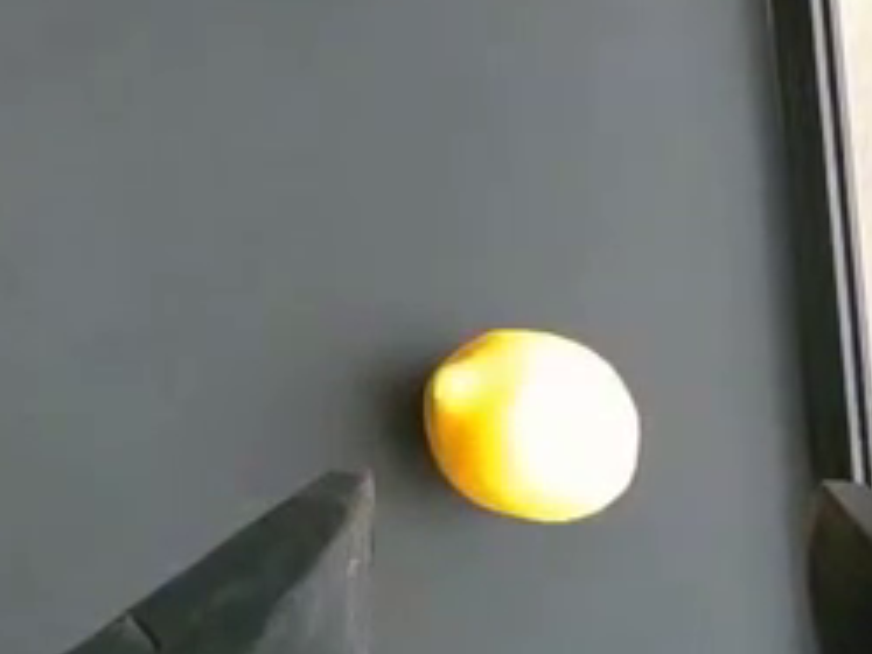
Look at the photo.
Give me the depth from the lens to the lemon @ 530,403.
30cm

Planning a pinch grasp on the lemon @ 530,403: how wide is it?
6cm

